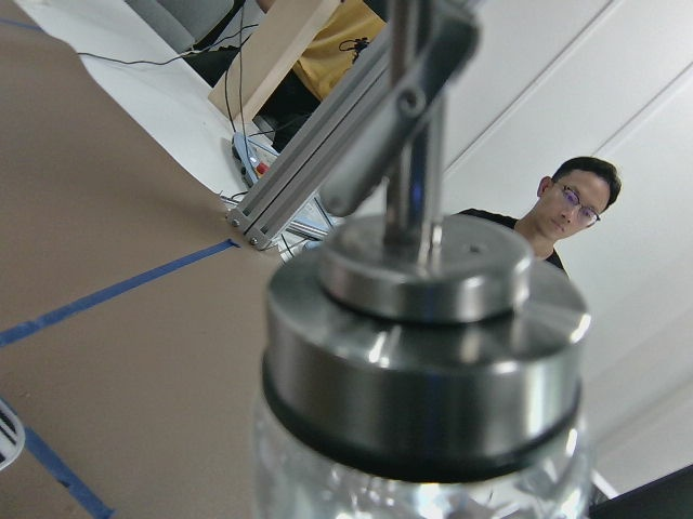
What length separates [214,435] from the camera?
38.8 cm

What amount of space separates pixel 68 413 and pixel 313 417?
0.223 m

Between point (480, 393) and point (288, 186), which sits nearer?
point (480, 393)

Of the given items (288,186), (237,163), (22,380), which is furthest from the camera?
(237,163)

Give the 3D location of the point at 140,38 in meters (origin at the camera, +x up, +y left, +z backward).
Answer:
(0.538, 0.508, -1.224)

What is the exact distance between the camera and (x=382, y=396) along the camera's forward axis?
0.159 metres

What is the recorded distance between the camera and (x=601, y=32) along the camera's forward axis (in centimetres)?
211.6

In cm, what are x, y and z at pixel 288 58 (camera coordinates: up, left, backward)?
(49.4, 14.7, -124.2)

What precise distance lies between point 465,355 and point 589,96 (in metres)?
2.382

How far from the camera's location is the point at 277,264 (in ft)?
2.124

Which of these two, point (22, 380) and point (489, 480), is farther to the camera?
point (22, 380)

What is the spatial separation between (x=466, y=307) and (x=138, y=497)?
0.836 ft

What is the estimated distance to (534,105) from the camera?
2.250 metres

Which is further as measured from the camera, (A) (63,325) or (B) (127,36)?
(B) (127,36)

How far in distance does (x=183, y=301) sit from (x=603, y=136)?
2.236 metres

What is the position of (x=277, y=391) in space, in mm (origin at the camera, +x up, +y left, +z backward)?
(-50, 26, -187)

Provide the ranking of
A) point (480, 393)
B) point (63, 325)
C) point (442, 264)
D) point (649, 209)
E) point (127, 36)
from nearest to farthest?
point (480, 393), point (442, 264), point (63, 325), point (127, 36), point (649, 209)

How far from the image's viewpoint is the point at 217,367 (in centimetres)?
44.4

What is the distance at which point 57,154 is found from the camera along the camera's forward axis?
49.7cm

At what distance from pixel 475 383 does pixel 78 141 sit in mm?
532

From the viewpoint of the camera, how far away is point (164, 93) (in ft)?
3.545

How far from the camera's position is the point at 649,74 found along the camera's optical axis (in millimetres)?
2109

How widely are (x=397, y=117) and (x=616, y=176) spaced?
1.483 meters
